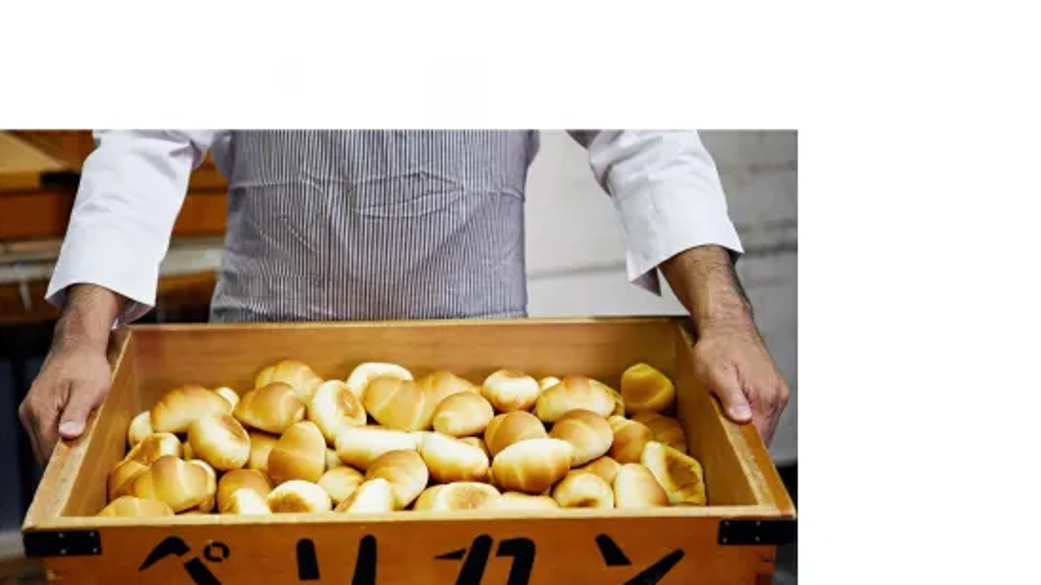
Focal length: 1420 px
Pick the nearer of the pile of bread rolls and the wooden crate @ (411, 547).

the wooden crate

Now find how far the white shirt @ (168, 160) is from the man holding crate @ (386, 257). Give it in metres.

approximately 0.25 m

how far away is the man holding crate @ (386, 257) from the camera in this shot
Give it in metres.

approximately 1.50 m

